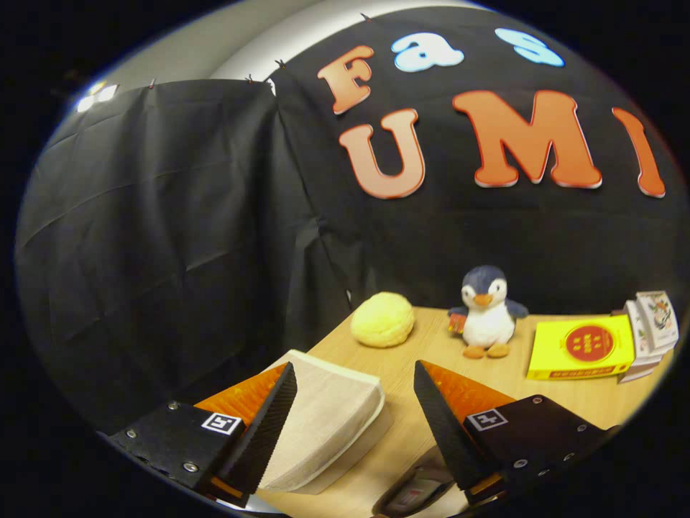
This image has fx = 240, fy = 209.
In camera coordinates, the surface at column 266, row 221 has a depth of 963 mm.
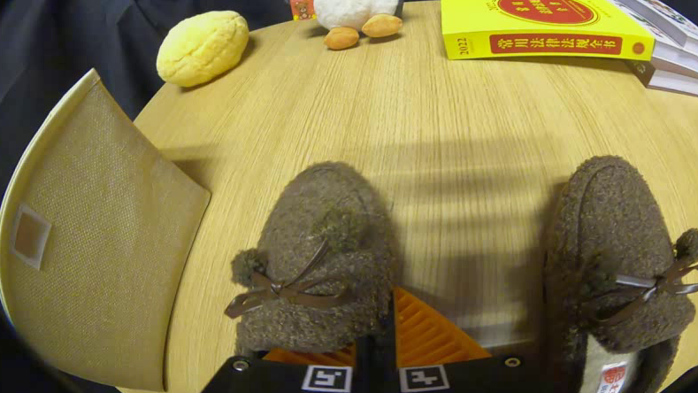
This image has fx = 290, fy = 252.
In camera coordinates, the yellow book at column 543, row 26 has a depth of 205 mm.
